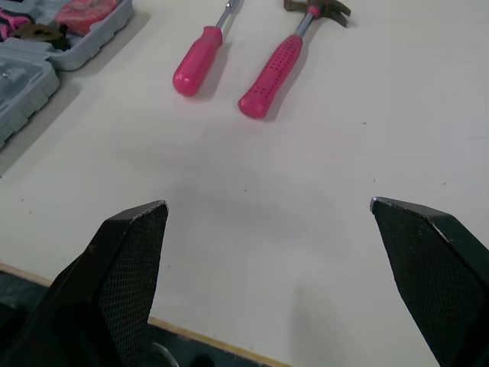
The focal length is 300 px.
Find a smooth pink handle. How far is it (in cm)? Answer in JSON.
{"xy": [189, 76], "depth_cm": 23.7}
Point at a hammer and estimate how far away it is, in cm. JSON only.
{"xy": [255, 103], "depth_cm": 22.3}
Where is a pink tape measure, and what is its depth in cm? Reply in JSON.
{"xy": [79, 14], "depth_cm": 29.0}
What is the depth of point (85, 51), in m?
0.271
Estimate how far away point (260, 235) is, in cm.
17.8
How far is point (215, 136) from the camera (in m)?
0.224
